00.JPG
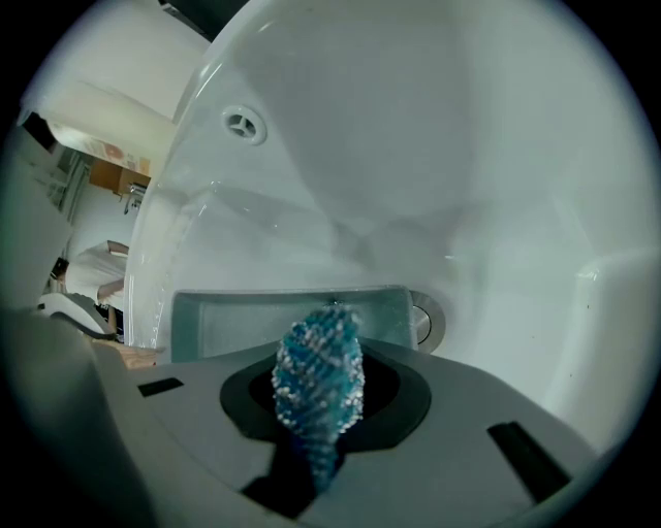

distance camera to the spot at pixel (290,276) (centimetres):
15
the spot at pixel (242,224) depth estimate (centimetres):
15
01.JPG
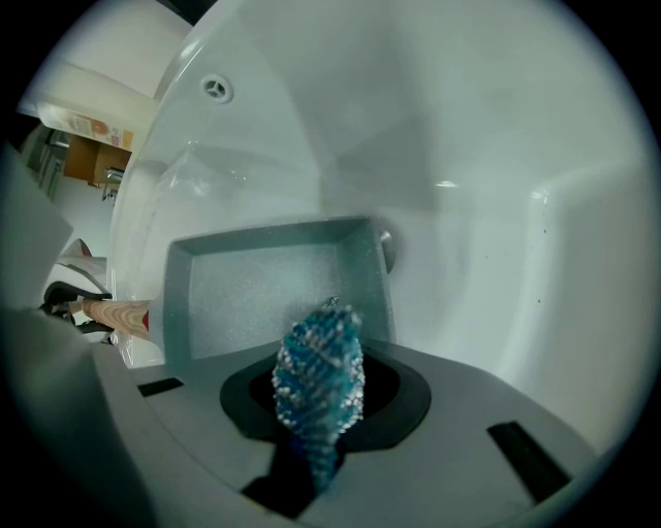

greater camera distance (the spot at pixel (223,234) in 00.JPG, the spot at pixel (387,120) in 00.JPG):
spot at pixel (223,234) in 00.JPG
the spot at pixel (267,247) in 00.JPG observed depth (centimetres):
16
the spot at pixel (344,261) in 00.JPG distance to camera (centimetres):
14
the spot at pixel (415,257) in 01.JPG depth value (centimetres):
13
